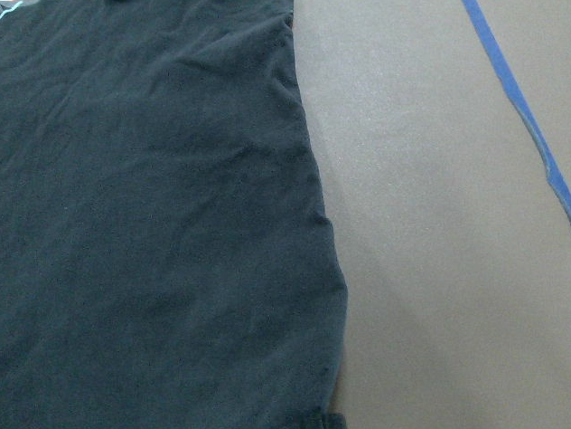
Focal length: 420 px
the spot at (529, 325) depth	214 mm
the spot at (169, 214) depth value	266 mm
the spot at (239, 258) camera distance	246 mm
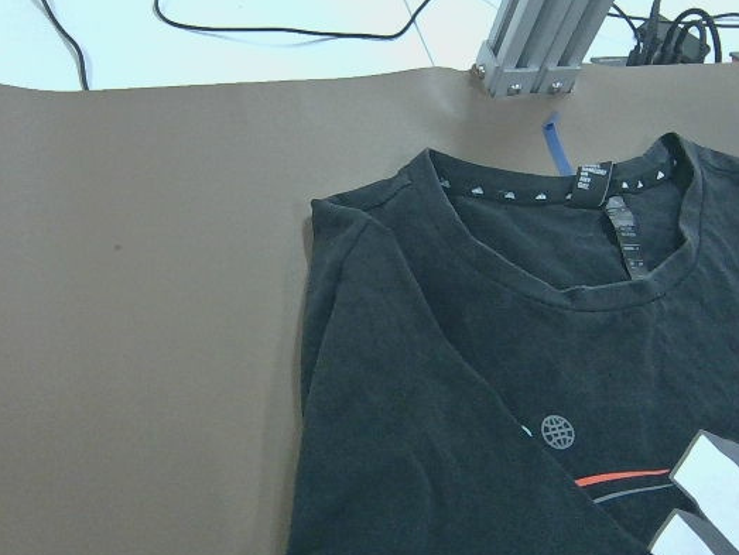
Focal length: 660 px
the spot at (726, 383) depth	359 mm
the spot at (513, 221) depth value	399 mm
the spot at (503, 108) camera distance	450 mm
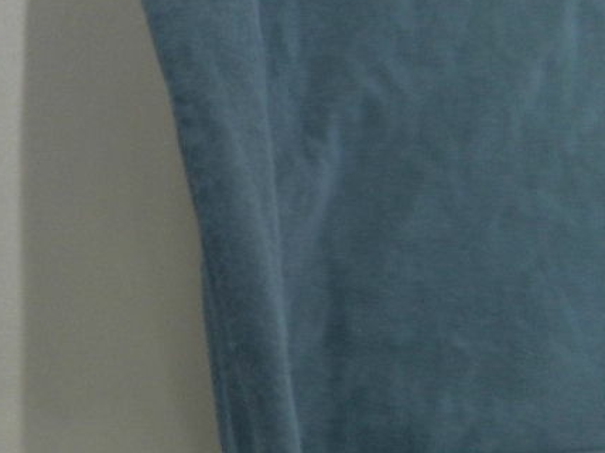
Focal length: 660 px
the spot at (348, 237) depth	248 mm
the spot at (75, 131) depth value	212 mm
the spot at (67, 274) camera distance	203 mm
